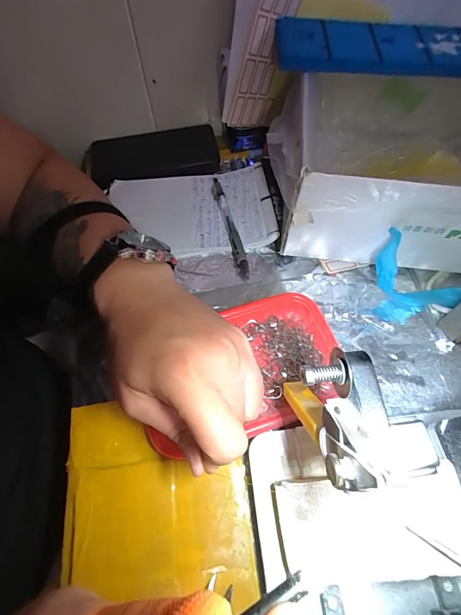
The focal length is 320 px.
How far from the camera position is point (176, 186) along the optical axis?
39.7 centimetres

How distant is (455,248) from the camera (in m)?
0.287

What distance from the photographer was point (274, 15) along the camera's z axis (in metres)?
0.302

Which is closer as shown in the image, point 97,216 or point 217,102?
point 97,216

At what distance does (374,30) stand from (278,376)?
331mm

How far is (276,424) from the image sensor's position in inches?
9.68

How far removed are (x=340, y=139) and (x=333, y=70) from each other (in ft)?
0.472

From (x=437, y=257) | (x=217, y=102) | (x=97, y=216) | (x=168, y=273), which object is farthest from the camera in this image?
(x=217, y=102)

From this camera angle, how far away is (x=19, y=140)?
0.307 m

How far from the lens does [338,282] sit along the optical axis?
0.329 meters

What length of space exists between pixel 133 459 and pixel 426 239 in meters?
0.306

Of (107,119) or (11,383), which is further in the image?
(107,119)

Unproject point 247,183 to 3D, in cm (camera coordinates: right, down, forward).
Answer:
(2.1, -15.0, 38.9)

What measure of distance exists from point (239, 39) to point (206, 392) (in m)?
0.407

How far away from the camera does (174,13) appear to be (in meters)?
0.348

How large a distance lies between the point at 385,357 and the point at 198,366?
7.96 inches

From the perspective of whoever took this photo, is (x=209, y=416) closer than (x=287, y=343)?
Yes

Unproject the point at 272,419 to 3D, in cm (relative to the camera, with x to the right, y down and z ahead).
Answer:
(3.3, 8.8, 24.8)

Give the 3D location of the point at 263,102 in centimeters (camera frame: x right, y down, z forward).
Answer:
(3.9, -24.2, 37.8)

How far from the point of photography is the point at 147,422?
0.191 metres

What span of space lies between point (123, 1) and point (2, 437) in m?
0.433

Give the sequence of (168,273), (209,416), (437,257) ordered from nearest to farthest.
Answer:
(209,416), (168,273), (437,257)

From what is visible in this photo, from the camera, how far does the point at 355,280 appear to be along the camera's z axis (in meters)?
0.332
